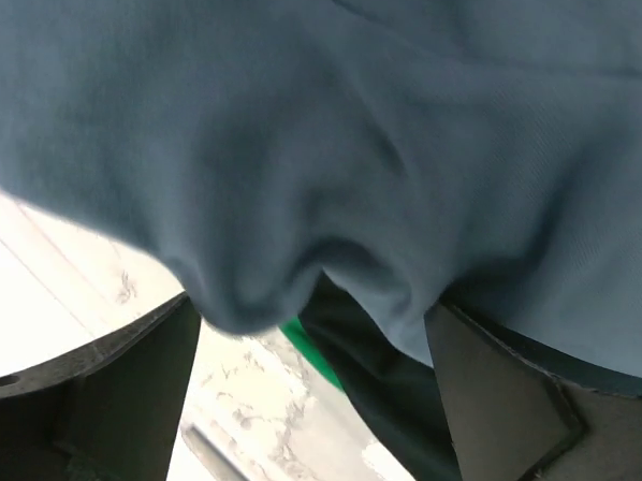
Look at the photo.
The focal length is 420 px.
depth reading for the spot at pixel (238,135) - 10 centimetres
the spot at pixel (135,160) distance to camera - 11 centimetres
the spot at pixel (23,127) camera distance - 10 centimetres
